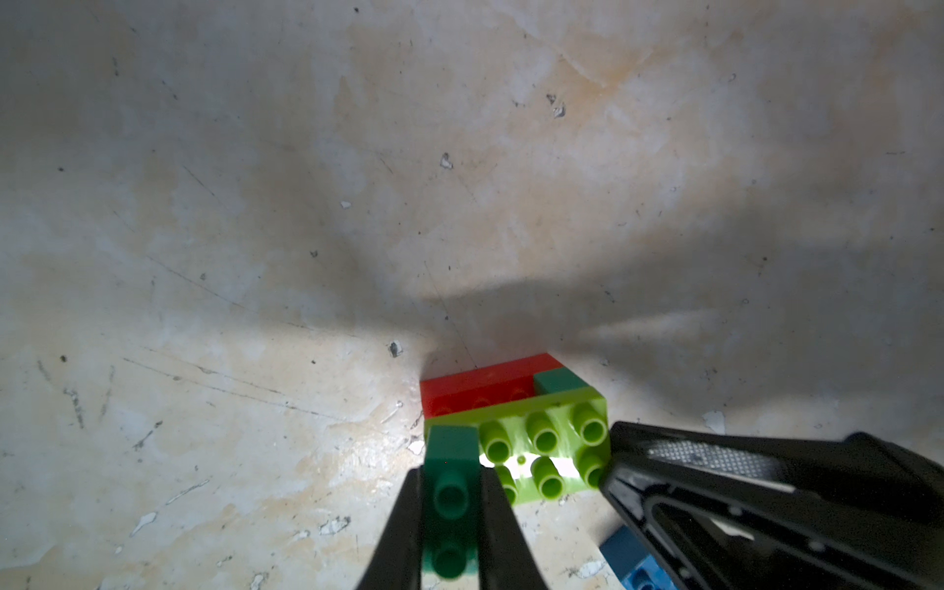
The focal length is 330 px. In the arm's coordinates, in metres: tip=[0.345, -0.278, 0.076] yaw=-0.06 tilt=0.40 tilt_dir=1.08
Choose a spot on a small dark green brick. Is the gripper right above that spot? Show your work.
Small dark green brick: at (449, 498)
Going straight down, the gripper lands at: (441, 424)
Gap right in the image: about -0.004 m
Gap up in the image: about 0.008 m, ignoring height (the point only appears below the landing spot because of the viewpoint)
Image right, in the arm's axes = (cos(yaw), sin(yaw)) = (cos(-0.06), sin(-0.06)) = (0.998, -0.060)
Image up, in the arm's axes = (-sin(yaw), cos(yaw)) = (0.060, 0.998)
Move = gap right * image right + gap up * image up = -0.004 * (0.998, -0.060) + 0.008 * (0.060, 0.998) = (-0.004, 0.008) m
Target = tip + move = (0.345, -0.278) + (-0.004, 0.008) = (0.341, -0.270) m
Length of the move = sqrt((-0.004)^2 + 0.008^2) = 0.009 m
Lined up (within 0.02 m)? 0.009 < 0.02, so yes
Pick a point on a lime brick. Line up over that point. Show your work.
Lime brick: at (541, 444)
Going straight down, the gripper lands at: (441, 424)
Gap right in the image: about 0.031 m
Gap up in the image: about 0.003 m
Image right, in the arm's axes = (cos(yaw), sin(yaw)) = (cos(-0.06), sin(-0.06)) = (0.998, -0.060)
Image up, in the arm's axes = (-sin(yaw), cos(yaw)) = (0.060, 0.998)
Move = gap right * image right + gap up * image up = 0.031 * (0.998, -0.060) + 0.003 * (0.060, 0.998) = (0.031, 0.001) m
Target = tip + move = (0.345, -0.278) + (0.031, 0.001) = (0.376, -0.277) m
Length of the move = sqrt(0.031^2 + 0.001^2) = 0.031 m
Lined up before the move (within 0.02 m)? 0.031 >= 0.02, so no
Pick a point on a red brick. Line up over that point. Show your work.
Red brick: at (486, 382)
Going straight down, the gripper lands at: (441, 424)
Gap right in the image: about 0.019 m
Gap up in the image: about 0.013 m
Image right, in the arm's axes = (cos(yaw), sin(yaw)) = (cos(-0.06), sin(-0.06)) = (0.998, -0.060)
Image up, in the arm's axes = (-sin(yaw), cos(yaw)) = (0.060, 0.998)
Move = gap right * image right + gap up * image up = 0.019 * (0.998, -0.060) + 0.013 * (0.060, 0.998) = (0.020, 0.012) m
Target = tip + move = (0.345, -0.278) + (0.020, 0.012) = (0.365, -0.266) m
Length of the move = sqrt(0.020^2 + 0.012^2) = 0.023 m
Lined up before the move (within 0.02 m)? 0.023 >= 0.02, so no
